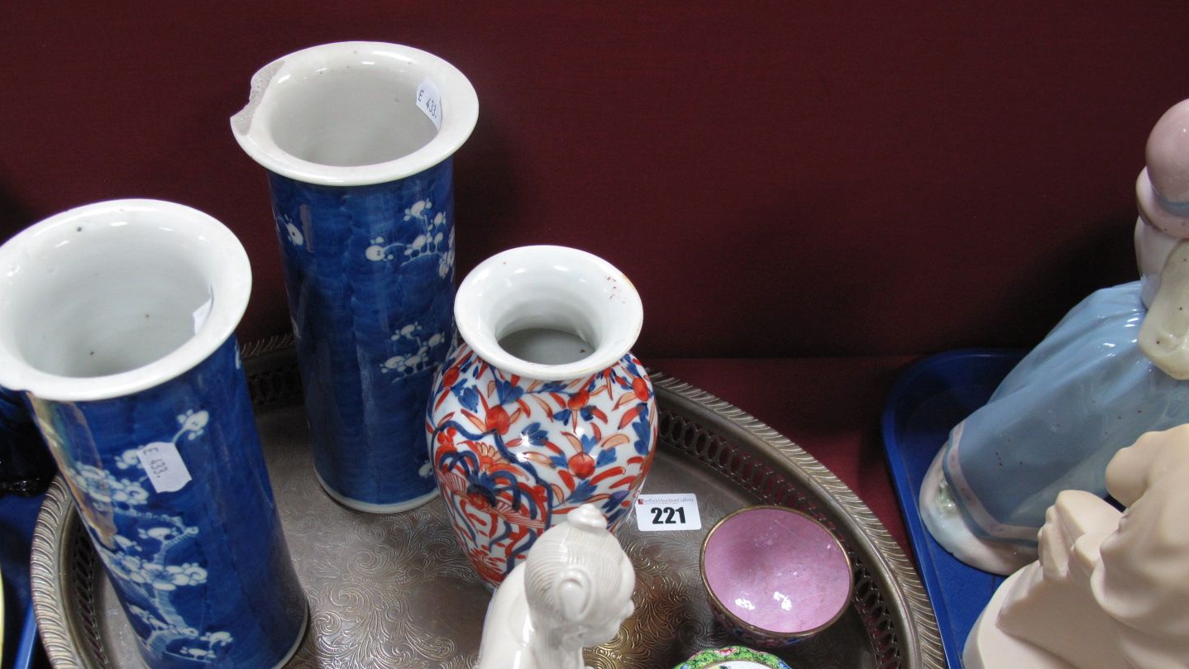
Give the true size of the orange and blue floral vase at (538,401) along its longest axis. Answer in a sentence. My estimate is 0.167 m.
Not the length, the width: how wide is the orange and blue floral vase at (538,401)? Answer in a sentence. I'd estimate 0.110 m.
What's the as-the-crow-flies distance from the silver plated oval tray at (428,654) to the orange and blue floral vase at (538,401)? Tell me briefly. Estimated: 0.175 m.
